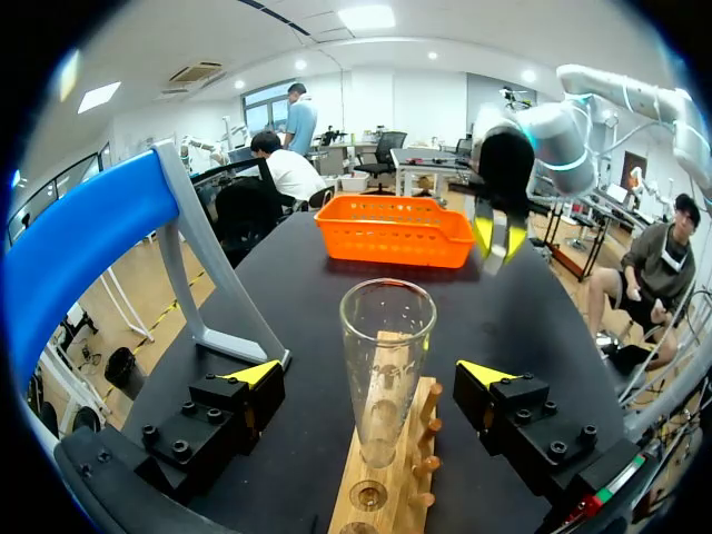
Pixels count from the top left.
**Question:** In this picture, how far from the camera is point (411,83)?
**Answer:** 3581 mm.

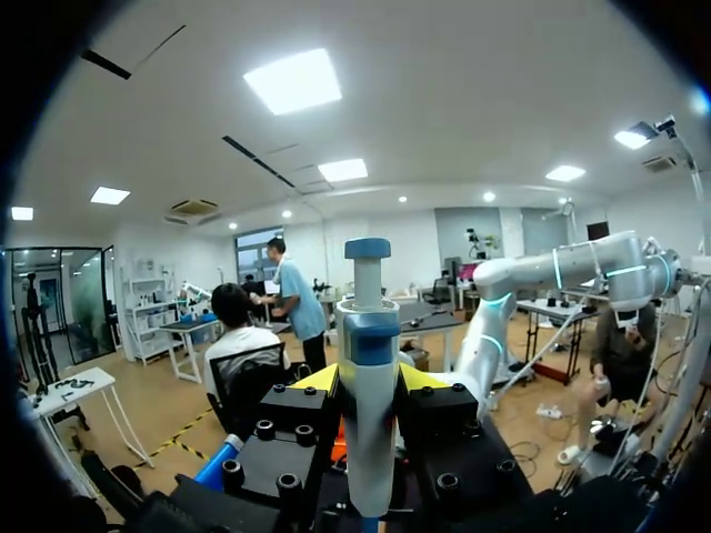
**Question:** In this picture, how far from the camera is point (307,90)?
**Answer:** 1263 mm.

